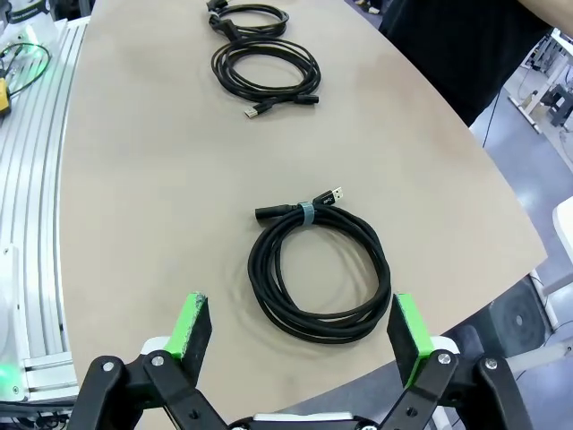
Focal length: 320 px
If you stretched a string from the spot at pixel x=198, y=81 straight to the spot at pixel x=272, y=67, how long would it be?
A) 11.6 centimeters
B) 7.0 centimeters
A
If you stretched a string from the spot at pixel x=309, y=98 straight to the spot at pixel x=337, y=182, how long would it be?
A) 2.1 centimeters
B) 13.2 centimeters
C) 7.1 centimeters
D) 3.9 centimeters
B
If you stretched a string from the spot at pixel x=430, y=265 straight to the spot at pixel x=408, y=360, how long would it be?
A) 50.5 centimeters
B) 25.2 centimeters
C) 12.6 centimeters
D) 101.0 centimeters
B
Compared to the spot at pixel x=408, y=360, how much farther from the lens is the spot at pixel x=184, y=264?
A) 39.0 centimeters
B) 4.0 centimeters
C) 18.2 centimeters
D) 8.5 centimeters
C
Quick one: depth of the spot at pixel x=272, y=67?
A) 202.0 centimeters
B) 95.8 centimeters
C) 45.5 centimeters
C
How far does the camera sit from the spot at pixel x=198, y=81?
A) 24.6 centimeters
B) 41.4 centimeters
C) 14.7 centimeters
B
In this picture, how far from the camera is the spot at pixel x=430, y=265?
A) 175.4 centimeters
B) 100.2 centimeters
C) 57.3 centimeters
D) 32.7 centimeters
D
is the spot at pixel x=337, y=182 closer than 20 centimeters to the camera
A) No
B) Yes
A
